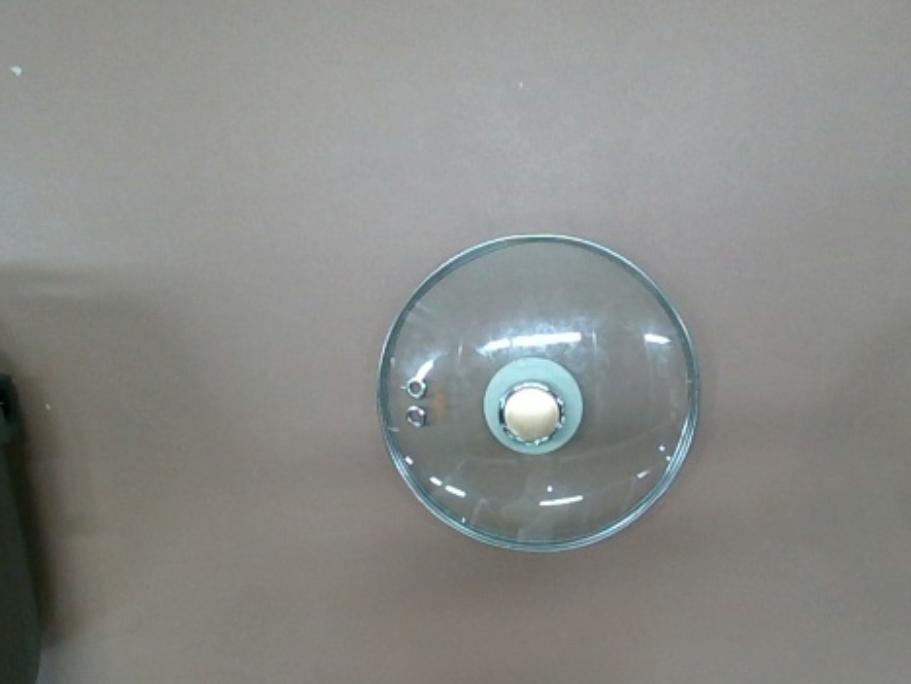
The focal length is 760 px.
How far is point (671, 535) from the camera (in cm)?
58.4
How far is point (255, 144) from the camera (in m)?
0.536
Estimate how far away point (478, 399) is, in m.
0.568
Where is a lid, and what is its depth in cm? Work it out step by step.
Pixel: (540, 372)
Edge pixels: (379, 392), (696, 392)
Apparent size = 696 − 379 = 317 px
Real size ≈ 23.6 cm
Distance = focal length × real size / apparent size = 760 × 23.6 / 317 = 56.6 cm
